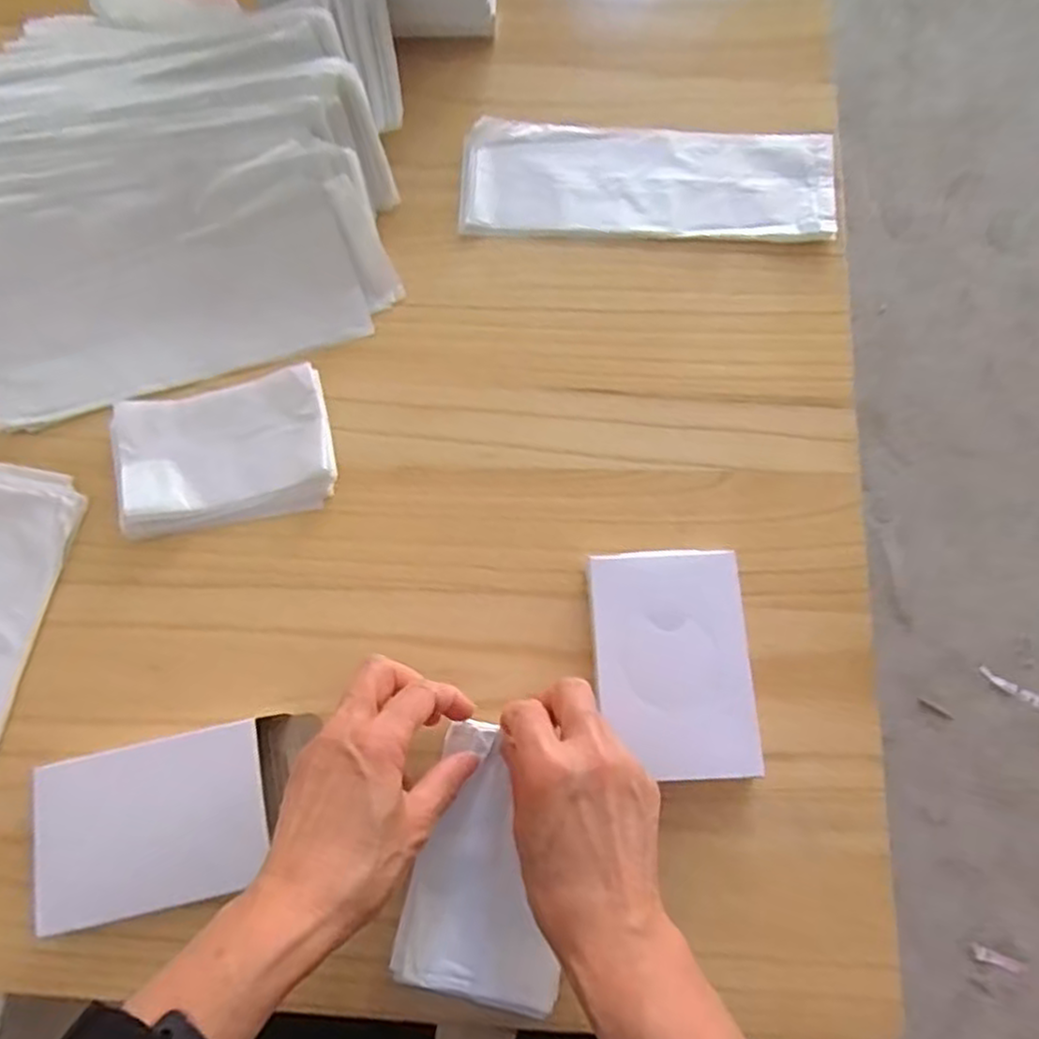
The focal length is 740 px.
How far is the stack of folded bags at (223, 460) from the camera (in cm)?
45.9
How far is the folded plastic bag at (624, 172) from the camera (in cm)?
51.7
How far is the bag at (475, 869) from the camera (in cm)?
38.7
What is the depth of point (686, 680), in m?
0.41
